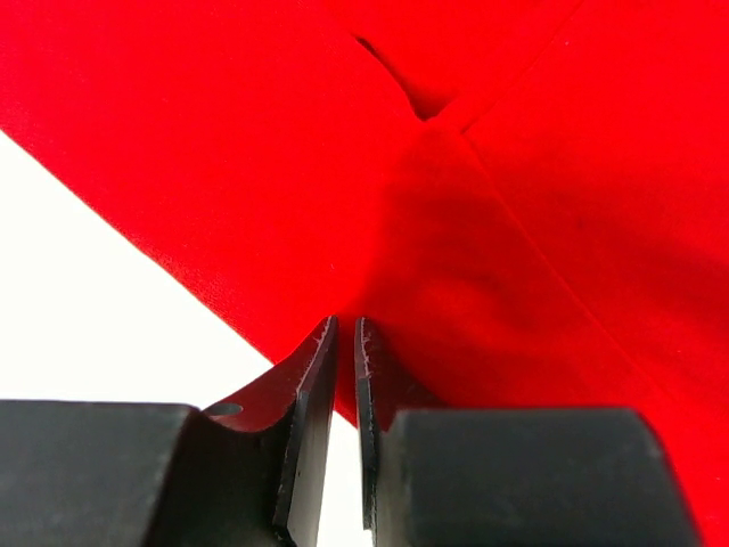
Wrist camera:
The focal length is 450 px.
- Measure how far the red cloth located at <530, 238> is from the gripper's fingertips.
- 6.5 cm.
